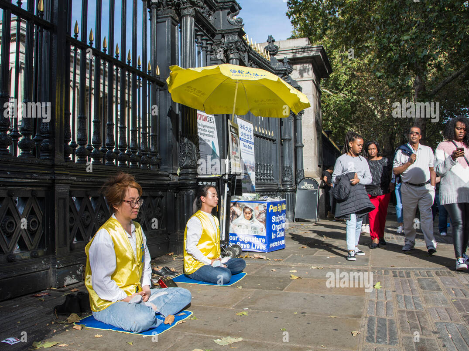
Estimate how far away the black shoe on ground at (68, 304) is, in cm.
359.8
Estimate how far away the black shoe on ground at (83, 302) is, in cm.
366.0
